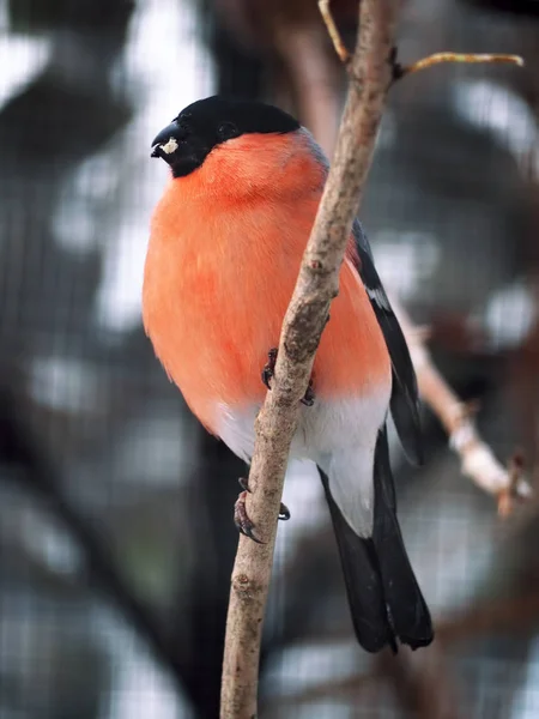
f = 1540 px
What distance is the bird at <238, 331> from the camera at, in inches? Return JSON. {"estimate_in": 14.6}
Length of the straight line joining the bird at <238, 331> and the surface at <155, 297>, in inches? Return JSON. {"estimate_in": 0.9}
In this picture, how far from the camera is the surface at <165, 282>, in inches? Return JSON. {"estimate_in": 14.7}
Estimate depth: the surface at <215, 319>. Answer in inches. Return JSON. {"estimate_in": 14.6}
How far away from the viewer does the surface at <155, 297> sit, in inches? Return JSON. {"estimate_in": 14.9}
please estimate depth for the surface at <168, 316>
Answer in inches. Return JSON. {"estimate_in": 14.8}
